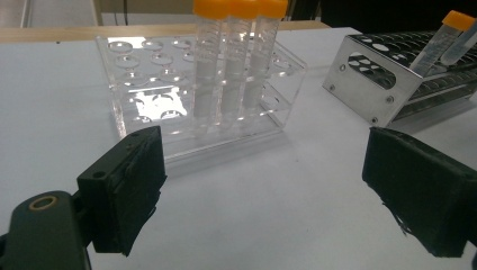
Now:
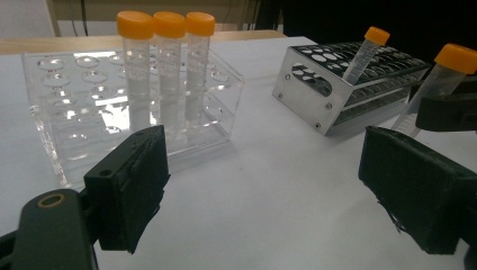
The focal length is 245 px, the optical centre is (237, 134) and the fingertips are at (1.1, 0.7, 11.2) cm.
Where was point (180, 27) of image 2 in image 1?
[254, 7]
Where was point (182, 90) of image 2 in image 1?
[245, 76]
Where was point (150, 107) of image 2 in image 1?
[213, 92]
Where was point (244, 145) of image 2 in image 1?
[298, 137]
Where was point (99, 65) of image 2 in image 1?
[163, 49]
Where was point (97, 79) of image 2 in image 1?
[163, 61]
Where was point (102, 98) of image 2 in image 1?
[170, 80]
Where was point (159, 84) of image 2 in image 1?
[224, 69]
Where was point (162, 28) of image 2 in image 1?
[237, 8]
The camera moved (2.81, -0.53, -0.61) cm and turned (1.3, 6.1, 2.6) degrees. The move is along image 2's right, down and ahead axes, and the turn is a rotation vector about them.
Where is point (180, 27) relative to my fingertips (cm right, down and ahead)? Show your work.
Match in image 1: (254, 7)
Lens distortion: small
Corrected for the turn = (254, 7) rotated by (-1.3, -6.1, -2.6) degrees = (222, 14)
Parallax in x = 222 - 180 = 42 px
Pixels from centre = 222 - 237 = -15 px
Depth = (focal length * move right - pixels from centre * move ahead) / parallax = (245 * 2.81 - (-15) * (-0.61)) / 42 = (688.45 - 9.15) / 42 = 679.3 / 42 = 16.2 cm
Right of the camera = (x - centre x) * depth / focal length = (180 - 237) * 16.2 / 245 = -3.8 cm
Down from the camera = (y - centre y) * depth / focal length = (27 - 134) * 16.2 / 245 = -7.1 cm
From the fingertips = (right, down, depth) - fingertips = (-3.8, -7.1, 16.2) - (1.1, 0.7, 11.2) = (-4.9, -7.8, 5.0) cm
Between the fingers? no
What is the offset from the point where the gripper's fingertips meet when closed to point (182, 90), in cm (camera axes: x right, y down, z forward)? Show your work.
Match in image 1: (245, 76)
Lens distortion: small
Corrected for the turn = (245, 76) rotated by (-1.3, -6.1, -2.6) degrees = (216, 82)
Parallax in x = 216 - 182 = 34 px
Pixels from centre = 216 - 237 = -21 px
Depth = (focal length * move right - pixels from centre * move ahead) / parallax = (245 * 2.81 - (-21) * (-0.61)) / 34 = (688.45 - 12.81) / 34 = 675.64 / 34 = 19.9 cm
Right of the camera = (x - centre x) * depth / focal length = (182 - 237) * 19.9 / 245 = -4.5 cm
Down from the camera = (y - centre y) * depth / focal length = (90 - 134) * 19.9 / 245 = -3.6 cm
From the fingertips = (right, down, depth) - fingertips = (-4.5, -3.6, 19.9) - (1.1, 0.7, 11.2) = (-5.6, -4.3, 8.7) cm
Between the fingers? no
